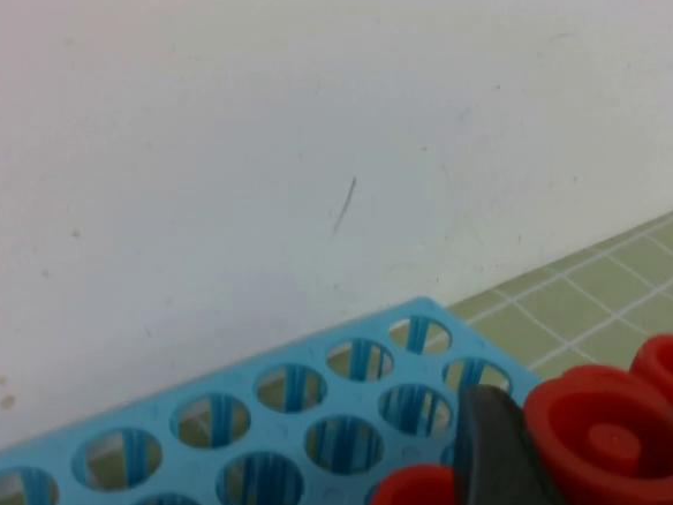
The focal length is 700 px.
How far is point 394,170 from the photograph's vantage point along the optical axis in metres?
0.316

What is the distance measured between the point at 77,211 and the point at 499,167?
0.733 feet

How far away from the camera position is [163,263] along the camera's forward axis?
0.260 m

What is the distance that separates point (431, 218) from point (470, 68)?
0.075 m

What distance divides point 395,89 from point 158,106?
4.19 inches

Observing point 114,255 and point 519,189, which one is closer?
point 114,255

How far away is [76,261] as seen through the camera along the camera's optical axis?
0.779 feet

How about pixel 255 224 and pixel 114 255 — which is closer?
pixel 114 255

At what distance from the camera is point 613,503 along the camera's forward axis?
0.317ft

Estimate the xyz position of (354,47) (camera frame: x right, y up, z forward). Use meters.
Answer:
(0.007, 0.078, 0.269)

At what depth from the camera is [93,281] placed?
0.245m

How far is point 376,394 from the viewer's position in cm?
24.6

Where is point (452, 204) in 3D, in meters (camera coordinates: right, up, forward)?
(0.059, 0.024, 0.358)

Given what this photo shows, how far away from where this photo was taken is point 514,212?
0.401 m

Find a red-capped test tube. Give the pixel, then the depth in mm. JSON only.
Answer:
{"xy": [606, 439], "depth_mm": 108}

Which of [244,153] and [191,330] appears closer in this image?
[244,153]

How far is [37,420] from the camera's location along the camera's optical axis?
0.257 meters

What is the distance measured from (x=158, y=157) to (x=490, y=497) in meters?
0.185
